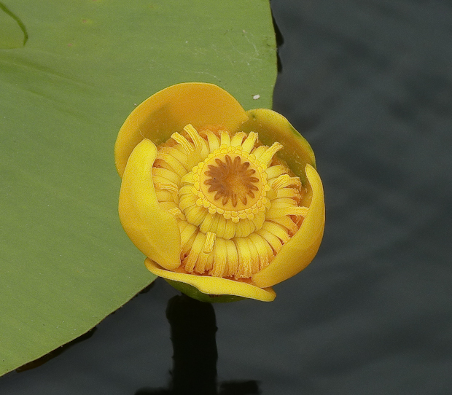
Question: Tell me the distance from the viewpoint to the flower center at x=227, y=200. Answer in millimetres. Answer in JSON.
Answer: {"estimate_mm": 168}

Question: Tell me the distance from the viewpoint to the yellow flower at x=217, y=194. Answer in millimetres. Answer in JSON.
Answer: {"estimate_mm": 168}

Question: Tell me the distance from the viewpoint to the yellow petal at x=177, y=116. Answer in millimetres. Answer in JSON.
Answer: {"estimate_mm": 181}

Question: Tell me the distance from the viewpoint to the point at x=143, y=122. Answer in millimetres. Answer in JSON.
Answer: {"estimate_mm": 174}

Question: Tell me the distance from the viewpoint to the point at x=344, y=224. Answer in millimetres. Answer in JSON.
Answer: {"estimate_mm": 233}

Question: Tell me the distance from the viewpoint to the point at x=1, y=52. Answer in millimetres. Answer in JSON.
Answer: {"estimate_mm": 203}

